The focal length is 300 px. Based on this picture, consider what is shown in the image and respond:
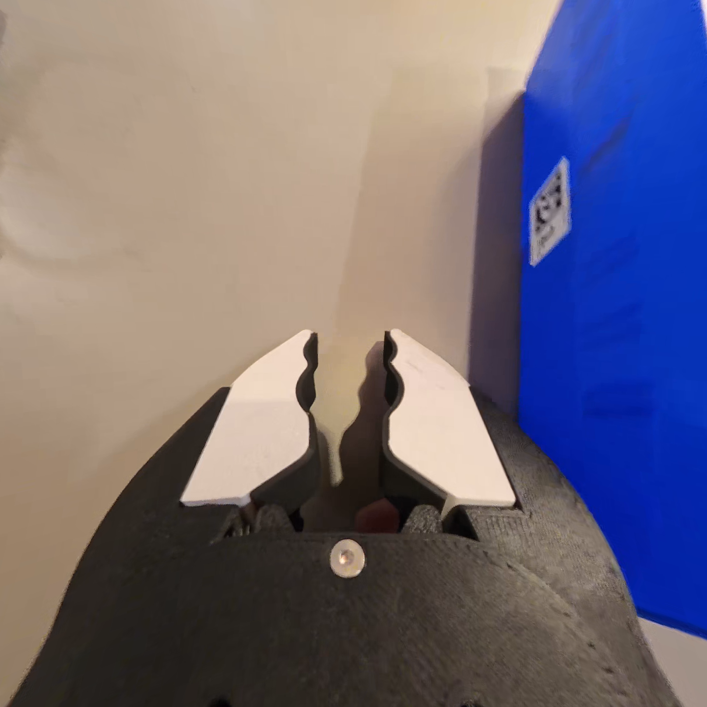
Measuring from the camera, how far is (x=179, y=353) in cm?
15.4

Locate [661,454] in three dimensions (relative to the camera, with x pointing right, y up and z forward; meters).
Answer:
(0.076, -0.025, 0.073)

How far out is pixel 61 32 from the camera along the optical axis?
0.20 metres

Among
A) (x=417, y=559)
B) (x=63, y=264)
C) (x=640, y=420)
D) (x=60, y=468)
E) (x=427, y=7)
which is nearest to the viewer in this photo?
(x=417, y=559)

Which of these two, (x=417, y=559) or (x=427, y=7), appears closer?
(x=417, y=559)

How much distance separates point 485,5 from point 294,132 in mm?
186

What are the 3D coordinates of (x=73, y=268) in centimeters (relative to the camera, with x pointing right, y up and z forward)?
(-15.4, 4.6, 16.2)

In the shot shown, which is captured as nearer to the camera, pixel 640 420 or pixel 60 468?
pixel 640 420

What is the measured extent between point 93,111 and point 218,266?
0.14 meters

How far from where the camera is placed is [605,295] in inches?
3.91

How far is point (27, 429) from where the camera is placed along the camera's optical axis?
142mm

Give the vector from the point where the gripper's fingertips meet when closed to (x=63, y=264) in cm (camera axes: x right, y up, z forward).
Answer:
(-15.9, 4.1, 1.8)

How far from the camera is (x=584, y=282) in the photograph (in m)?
0.11

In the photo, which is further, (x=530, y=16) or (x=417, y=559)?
(x=530, y=16)

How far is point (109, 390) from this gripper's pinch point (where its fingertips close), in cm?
12.4

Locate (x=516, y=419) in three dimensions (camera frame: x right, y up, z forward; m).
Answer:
(0.083, -0.034, 0.152)

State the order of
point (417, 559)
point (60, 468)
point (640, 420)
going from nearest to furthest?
point (417, 559)
point (640, 420)
point (60, 468)

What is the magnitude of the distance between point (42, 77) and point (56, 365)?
7.78 inches

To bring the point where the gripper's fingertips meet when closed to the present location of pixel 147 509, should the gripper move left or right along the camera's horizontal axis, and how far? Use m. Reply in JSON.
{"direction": "left", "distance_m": 0.042}

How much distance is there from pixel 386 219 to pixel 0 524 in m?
0.24

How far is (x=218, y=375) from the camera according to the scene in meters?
0.15

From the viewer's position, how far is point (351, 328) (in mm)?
160

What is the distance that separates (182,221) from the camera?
17.2 centimetres

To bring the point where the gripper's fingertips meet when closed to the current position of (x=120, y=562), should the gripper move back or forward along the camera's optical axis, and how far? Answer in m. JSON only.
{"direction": "back", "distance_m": 0.092}

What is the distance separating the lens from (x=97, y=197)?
0.570 feet

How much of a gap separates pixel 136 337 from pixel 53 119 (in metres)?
0.16

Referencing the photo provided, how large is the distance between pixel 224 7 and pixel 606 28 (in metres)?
0.25
